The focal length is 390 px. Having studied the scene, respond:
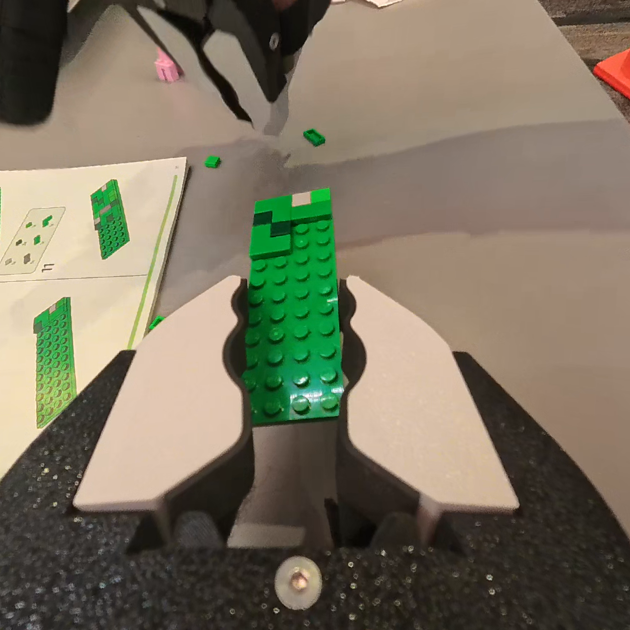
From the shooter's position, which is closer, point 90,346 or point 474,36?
point 90,346

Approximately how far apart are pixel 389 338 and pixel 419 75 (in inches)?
11.49

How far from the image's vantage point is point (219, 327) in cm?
10.0

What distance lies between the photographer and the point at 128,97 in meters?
0.312

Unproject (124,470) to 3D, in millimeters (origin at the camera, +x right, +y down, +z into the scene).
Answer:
(-33, 26, 66)

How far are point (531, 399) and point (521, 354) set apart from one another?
0.068 ft

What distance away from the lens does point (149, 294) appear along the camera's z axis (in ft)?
0.654

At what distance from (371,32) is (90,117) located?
0.255 m

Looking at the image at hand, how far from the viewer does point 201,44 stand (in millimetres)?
181

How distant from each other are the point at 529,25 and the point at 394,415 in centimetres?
41.5

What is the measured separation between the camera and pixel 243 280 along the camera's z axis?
0.399 feet

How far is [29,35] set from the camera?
0.370 ft

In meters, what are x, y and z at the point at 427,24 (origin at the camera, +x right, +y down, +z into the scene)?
(0.100, -0.263, 0.357)

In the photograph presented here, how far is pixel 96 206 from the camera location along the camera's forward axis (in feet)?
0.784

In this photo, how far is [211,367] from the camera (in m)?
0.087

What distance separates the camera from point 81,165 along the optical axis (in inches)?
10.43

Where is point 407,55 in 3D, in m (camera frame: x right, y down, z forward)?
(0.075, -0.216, 0.328)

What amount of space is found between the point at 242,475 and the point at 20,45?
0.140 metres

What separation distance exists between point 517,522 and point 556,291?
0.536 feet
